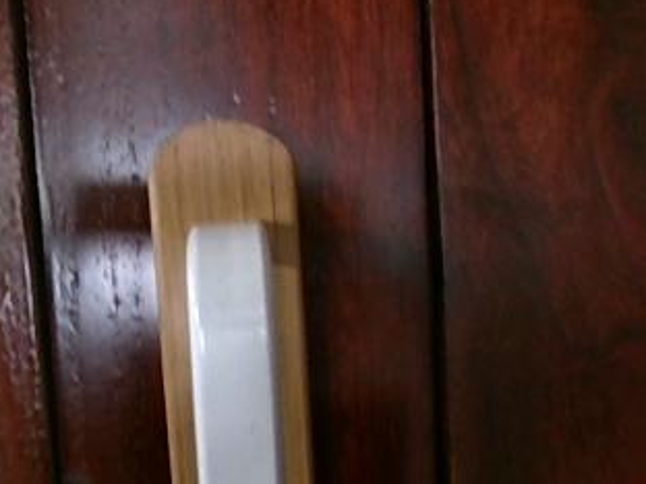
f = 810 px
Input: I'd like the distance from the camera to the point at (266, 11). Reply in plain English.
Output: 6.3 inches.
Input: What's the depth of the point at (23, 44) in this frame? Reply in plain English.
Output: Somewhere near 6.2 inches.
Input: What's the depth to the point at (30, 315)? Reply in plain English.
Output: I'd estimate 6.2 inches.
Input: Give an estimate of the distance between the point at (30, 315) and the point at (23, 44). Reply in plain English.
Output: Estimated: 2.1 inches.
